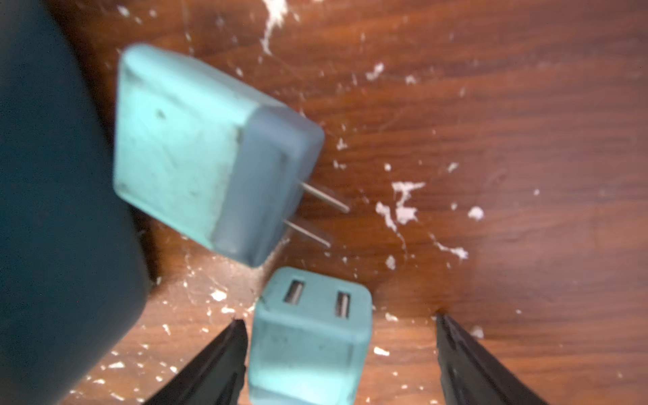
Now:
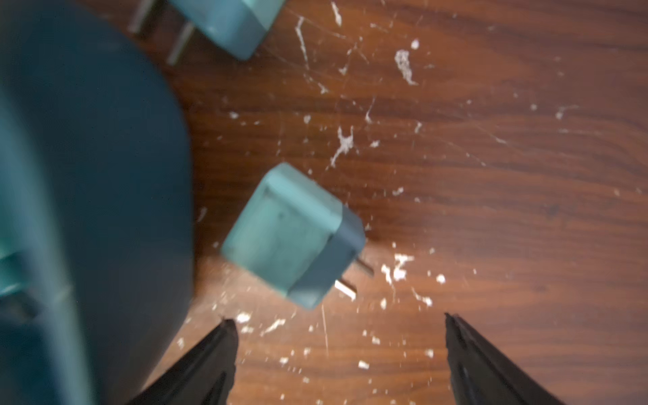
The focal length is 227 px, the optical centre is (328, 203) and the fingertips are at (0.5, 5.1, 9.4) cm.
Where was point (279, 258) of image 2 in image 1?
[182, 186]
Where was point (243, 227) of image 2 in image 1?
[123, 145]
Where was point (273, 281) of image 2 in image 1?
[187, 226]
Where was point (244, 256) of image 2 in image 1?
[140, 194]
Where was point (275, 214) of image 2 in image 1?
[153, 114]
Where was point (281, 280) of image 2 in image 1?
[196, 223]
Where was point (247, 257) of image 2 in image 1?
[143, 195]
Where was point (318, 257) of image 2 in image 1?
[232, 173]
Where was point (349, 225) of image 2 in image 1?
[275, 116]
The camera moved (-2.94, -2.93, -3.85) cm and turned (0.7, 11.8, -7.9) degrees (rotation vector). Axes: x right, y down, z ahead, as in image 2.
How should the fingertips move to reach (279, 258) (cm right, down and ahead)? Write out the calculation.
Same point in image 1: (182, 186)
Lens distortion: small
Corrected for the turn = (182, 186) rotated by (-0.7, -11.8, 7.9) degrees = (110, 159)
Parallax in x = 110 − 279 = -169 px
Pixels from centre = 110 − 328 = -218 px
Depth = (focal length × move right − pixels from centre × move ahead) ÷ parallax = (227 × (-2.94) − (-218) × (-3.85)) ÷ (-169) = (-667.38 − 839.3) ÷ (-169) = -1506.68 ÷ (-169) = 8.9 cm
Right of the camera ≈ -1.9 cm
Down from the camera ≈ 2.0 cm
From the fingertips = (right, down, depth) − fingertips = (-1.9, 2.0, 8.9) − (0.5, 5.1, 9.4) = (-2.4, -3.1, -0.5) cm
Between the fingers? no
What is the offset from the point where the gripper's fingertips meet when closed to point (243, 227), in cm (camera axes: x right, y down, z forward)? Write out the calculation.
Same point in image 1: (123, 145)
Lens distortion: small
Corrected for the turn = (123, 145) rotated by (-0.7, -11.8, 7.9) degrees = (32, 96)
Parallax in x = 32 − 243 = -211 px
Pixels from centre = 32 − 328 = -296 px
Depth = (focal length × move right − pixels from centre × move ahead) ÷ parallax = (227 × (-2.94) − (-296) × (-3.85)) ÷ (-211) = (-667.38 − 1139.6) ÷ (-211) = -1806.98 ÷ (-211) = 8.6 cm
Right of the camera = (x − centre x) × depth ÷ focal length = (243 − 328) × 8.6 ÷ 227 = -3.2 cm
Down from the camera = (y − centre y) × depth ÷ focal length = (227 − 203) × 8.6 ÷ 227 = 0.9 cm
From the fingertips = (right, down, depth) − fingertips = (-3.2, 0.9, 8.6) − (0.5, 5.1, 9.4) = (-3.7, -4.2, -0.8) cm
Between the fingers? no
